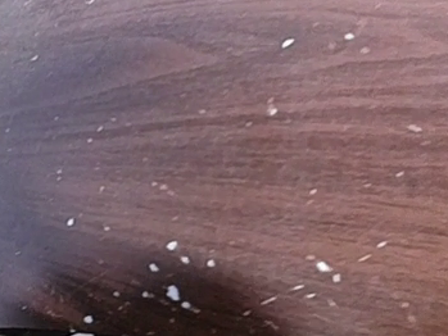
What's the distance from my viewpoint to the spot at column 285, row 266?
11.9 cm.
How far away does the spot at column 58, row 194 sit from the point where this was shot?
18.1 cm.
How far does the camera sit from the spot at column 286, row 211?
12.4 cm.
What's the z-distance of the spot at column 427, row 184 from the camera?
10.6 cm.
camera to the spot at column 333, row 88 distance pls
12.9 cm.
